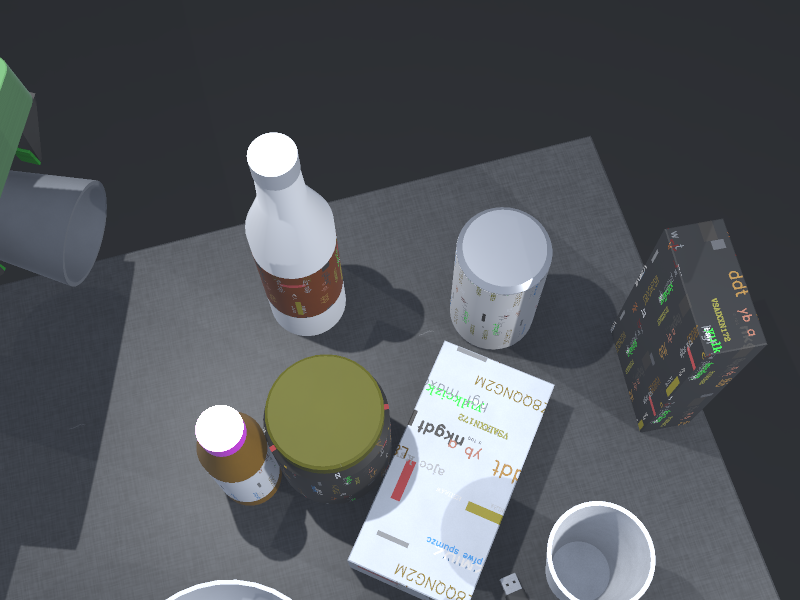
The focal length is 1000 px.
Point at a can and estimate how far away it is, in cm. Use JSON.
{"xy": [498, 276], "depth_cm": 67.8}
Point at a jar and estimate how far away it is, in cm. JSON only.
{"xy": [329, 428], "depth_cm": 65.4}
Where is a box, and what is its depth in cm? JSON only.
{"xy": [451, 476], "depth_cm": 71.1}
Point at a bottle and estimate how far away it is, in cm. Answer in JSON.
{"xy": [293, 240], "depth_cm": 64.9}
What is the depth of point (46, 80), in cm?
176.5
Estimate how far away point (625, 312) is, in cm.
74.2
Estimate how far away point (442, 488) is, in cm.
70.8
